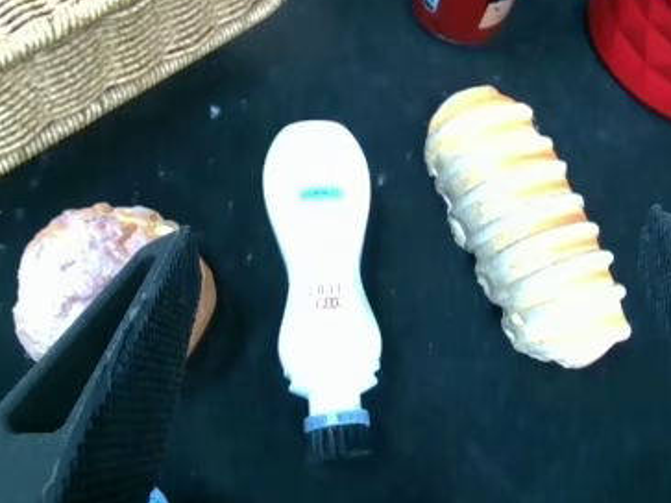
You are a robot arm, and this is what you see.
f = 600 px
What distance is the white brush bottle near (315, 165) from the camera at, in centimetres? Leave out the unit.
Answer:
26.5
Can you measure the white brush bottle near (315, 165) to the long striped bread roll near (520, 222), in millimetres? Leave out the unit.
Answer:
97
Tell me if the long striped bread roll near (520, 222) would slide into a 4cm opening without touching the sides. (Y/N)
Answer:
N
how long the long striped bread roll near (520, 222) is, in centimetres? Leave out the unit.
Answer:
14.4
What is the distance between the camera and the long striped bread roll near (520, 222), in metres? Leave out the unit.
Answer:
0.273
